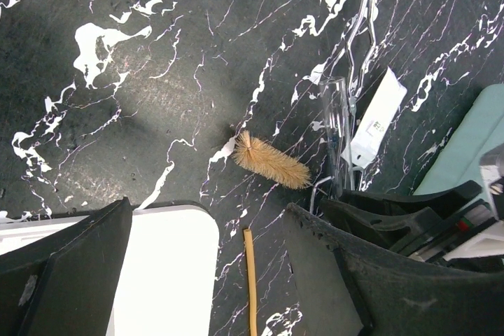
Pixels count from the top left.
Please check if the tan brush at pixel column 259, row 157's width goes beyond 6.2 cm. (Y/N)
N
